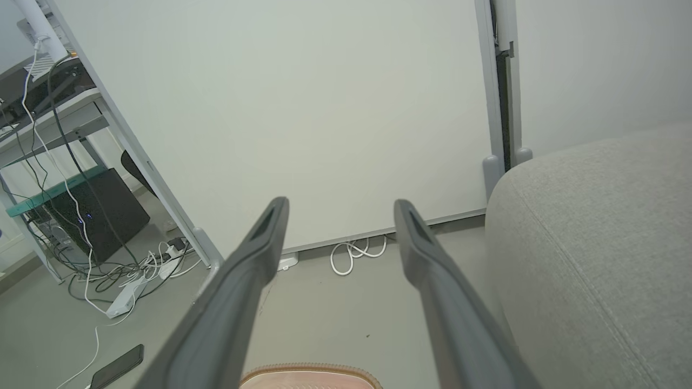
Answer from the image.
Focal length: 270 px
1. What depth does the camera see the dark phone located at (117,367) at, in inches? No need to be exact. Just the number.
31
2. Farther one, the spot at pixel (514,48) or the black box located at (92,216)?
black box located at (92,216)
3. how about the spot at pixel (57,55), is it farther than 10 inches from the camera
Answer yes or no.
yes
